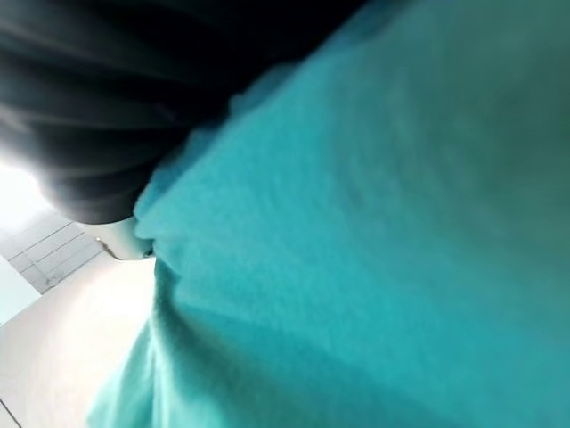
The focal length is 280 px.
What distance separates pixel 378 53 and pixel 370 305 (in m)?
0.061

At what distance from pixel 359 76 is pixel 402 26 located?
0.013 m

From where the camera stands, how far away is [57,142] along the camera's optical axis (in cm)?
6.1

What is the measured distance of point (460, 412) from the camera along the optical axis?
63 millimetres

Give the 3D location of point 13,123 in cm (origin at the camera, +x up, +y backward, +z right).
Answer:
(2.2, -5.9, -5.4)

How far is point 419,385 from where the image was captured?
0.067 metres

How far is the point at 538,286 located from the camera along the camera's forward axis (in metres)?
0.061

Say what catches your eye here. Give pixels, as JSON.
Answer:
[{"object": "cloth", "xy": [374, 223]}]

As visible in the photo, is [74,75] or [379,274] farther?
[379,274]

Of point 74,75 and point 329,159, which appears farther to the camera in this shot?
point 329,159

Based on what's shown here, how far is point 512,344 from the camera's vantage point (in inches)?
2.43

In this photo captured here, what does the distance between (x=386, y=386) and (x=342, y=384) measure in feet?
0.034

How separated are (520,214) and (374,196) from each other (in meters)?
0.031

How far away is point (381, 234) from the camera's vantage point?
0.240 ft

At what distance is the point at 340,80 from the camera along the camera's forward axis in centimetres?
6.6

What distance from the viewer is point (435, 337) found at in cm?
6.8

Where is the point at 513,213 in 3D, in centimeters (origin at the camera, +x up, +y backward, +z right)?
(0.3, -6.2, 5.4)
